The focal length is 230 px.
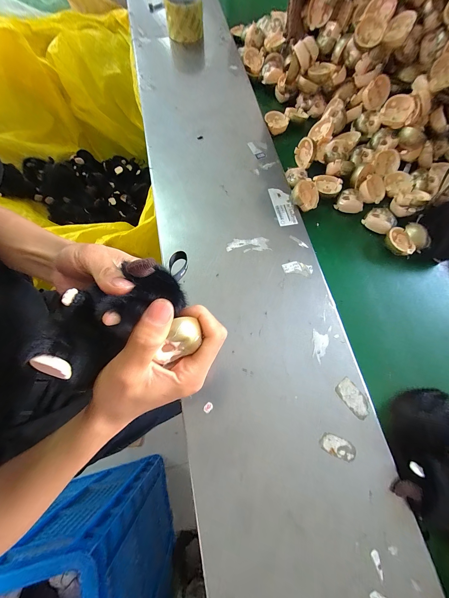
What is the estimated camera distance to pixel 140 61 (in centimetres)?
51.2

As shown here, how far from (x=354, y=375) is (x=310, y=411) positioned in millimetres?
77

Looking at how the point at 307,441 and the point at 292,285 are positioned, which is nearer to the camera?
the point at 307,441

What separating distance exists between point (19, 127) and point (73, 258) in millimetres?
882

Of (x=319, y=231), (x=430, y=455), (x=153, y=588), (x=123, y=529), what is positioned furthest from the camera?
(x=153, y=588)

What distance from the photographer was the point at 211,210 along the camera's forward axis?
1.264 feet

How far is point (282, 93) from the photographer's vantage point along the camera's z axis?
495mm

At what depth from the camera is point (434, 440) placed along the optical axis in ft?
0.863

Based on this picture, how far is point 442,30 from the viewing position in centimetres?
38.1

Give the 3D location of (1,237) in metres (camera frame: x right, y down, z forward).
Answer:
(-0.260, -0.072, 0.262)

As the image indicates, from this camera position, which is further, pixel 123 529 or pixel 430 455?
pixel 123 529

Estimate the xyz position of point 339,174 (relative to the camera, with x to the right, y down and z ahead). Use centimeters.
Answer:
(21.0, -22.8, 41.1)

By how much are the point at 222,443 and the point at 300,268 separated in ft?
0.869

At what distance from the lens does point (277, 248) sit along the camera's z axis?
0.358 meters

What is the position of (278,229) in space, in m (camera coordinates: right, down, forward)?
(0.089, -0.115, 0.372)

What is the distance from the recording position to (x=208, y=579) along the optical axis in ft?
0.762

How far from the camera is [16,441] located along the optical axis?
0.305 m

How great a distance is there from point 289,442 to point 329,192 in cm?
40.7

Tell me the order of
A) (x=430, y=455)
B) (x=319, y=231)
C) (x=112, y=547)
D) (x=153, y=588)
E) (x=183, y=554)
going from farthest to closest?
1. (x=183, y=554)
2. (x=153, y=588)
3. (x=112, y=547)
4. (x=319, y=231)
5. (x=430, y=455)

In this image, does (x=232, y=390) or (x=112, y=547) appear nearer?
(x=232, y=390)

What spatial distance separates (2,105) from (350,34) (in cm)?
91.7

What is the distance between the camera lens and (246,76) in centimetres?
51.5

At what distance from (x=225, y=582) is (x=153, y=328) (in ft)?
0.938
